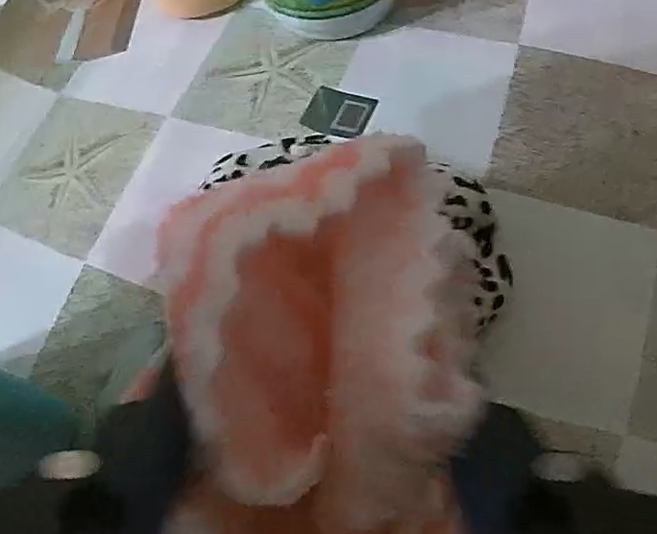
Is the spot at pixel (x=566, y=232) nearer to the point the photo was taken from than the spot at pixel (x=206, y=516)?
no

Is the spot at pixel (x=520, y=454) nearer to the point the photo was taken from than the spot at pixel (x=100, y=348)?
yes

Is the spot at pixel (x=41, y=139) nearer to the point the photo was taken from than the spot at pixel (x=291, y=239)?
no

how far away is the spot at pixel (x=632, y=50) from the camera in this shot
around 7.7 in

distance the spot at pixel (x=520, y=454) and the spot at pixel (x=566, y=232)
around 4.2 in

